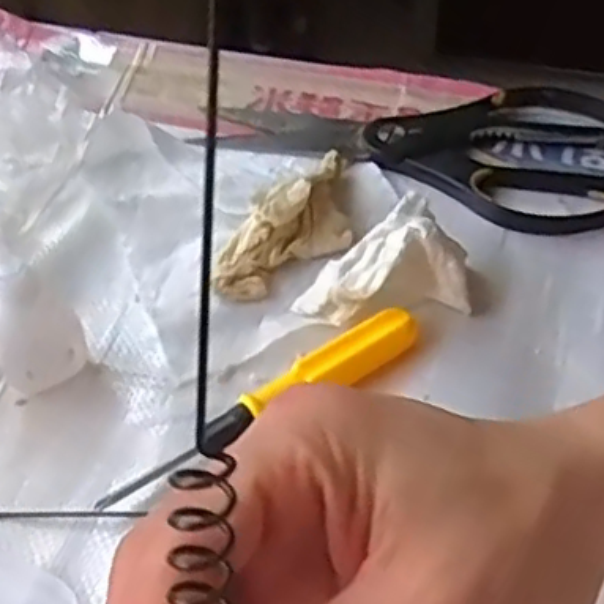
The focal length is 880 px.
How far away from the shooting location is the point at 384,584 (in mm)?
190

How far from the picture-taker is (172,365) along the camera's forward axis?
1.215 ft

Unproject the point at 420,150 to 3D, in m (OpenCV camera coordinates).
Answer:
(0.059, -0.076, 0.444)

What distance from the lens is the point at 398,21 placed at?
1.985 meters

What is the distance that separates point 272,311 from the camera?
0.390 metres

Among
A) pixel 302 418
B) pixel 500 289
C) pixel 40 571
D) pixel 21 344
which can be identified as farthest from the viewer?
pixel 500 289

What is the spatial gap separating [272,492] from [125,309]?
8.70 inches

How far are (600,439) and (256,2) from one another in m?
1.775

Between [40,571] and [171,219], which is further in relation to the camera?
[171,219]

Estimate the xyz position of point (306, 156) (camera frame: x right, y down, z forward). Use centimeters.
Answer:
(0.2, -7.5, 45.5)

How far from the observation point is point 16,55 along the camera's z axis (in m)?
0.481

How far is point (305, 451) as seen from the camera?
0.640ft

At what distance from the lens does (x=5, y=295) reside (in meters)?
0.330

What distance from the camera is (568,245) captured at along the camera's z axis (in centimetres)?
41.3

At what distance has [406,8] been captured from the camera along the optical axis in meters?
1.975

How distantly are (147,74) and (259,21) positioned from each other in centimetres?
143.4

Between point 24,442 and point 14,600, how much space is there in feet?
0.230

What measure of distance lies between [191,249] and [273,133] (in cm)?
9.3

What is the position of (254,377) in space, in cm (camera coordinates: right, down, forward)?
(-2.0, 3.1, 36.7)

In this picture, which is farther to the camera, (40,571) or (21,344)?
(21,344)

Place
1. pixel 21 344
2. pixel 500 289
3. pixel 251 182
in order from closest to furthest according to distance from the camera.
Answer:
pixel 21 344 < pixel 500 289 < pixel 251 182

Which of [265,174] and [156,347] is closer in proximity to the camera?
[156,347]

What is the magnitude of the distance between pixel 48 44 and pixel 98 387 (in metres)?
0.275
